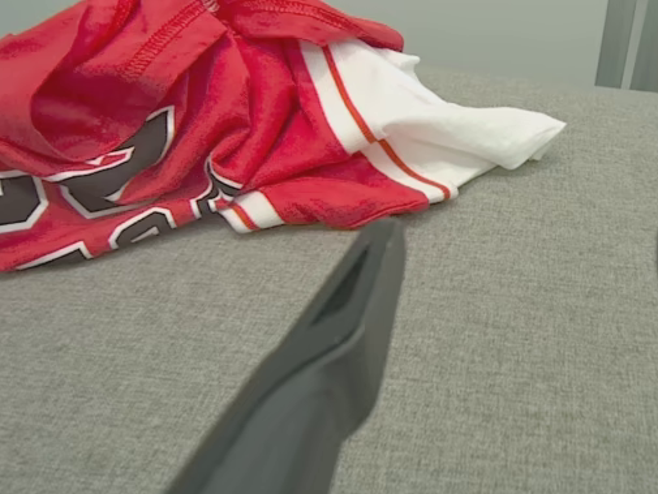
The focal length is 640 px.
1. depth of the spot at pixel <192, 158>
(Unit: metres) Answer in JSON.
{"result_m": 0.297}
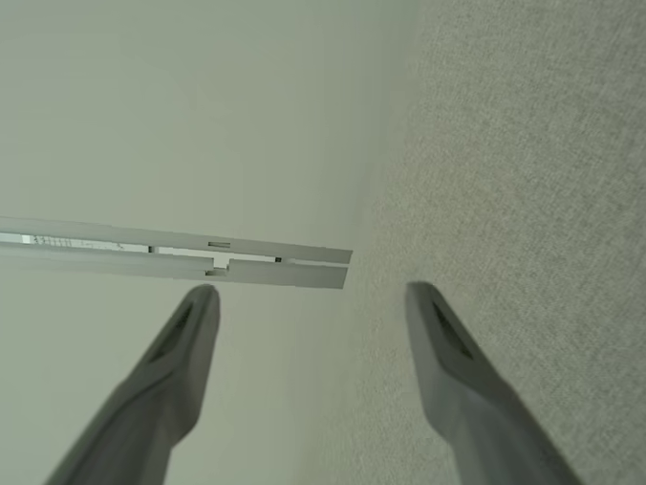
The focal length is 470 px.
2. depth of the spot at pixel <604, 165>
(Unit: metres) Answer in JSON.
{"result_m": 0.165}
